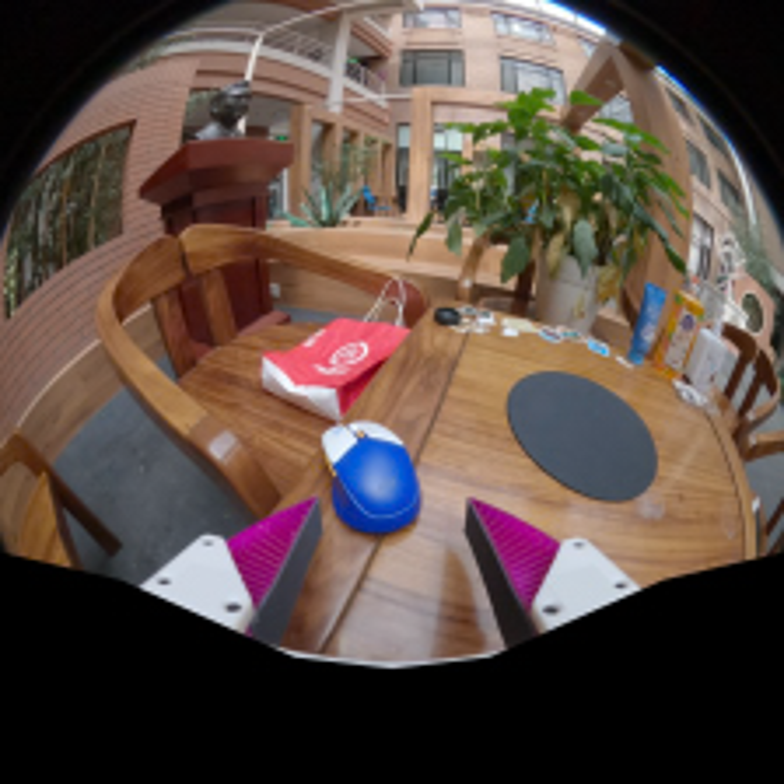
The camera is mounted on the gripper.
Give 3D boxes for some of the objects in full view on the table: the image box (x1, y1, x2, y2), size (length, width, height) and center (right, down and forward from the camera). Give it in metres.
blue computer mouse: [322, 420, 420, 532], [0.093, 0.057, 0.042], [-0.017, 0.062, 0.223] m

